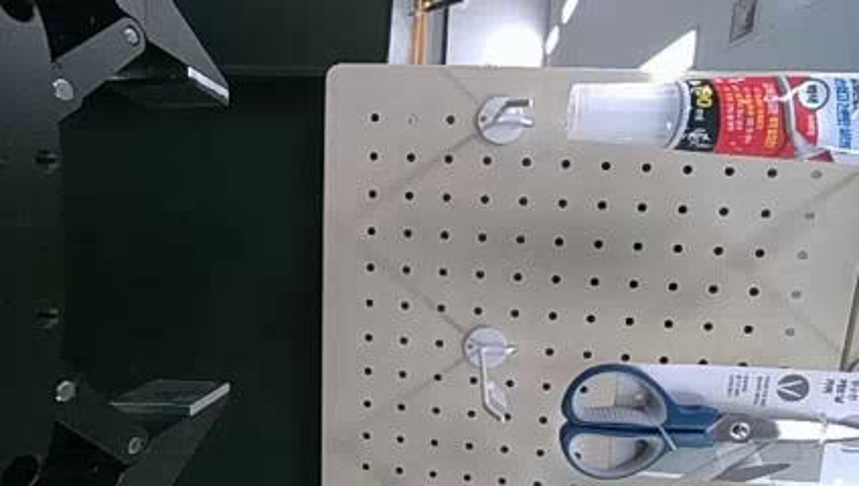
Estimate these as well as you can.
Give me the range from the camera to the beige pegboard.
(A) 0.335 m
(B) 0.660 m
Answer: A
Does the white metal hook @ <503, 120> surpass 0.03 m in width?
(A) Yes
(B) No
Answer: A
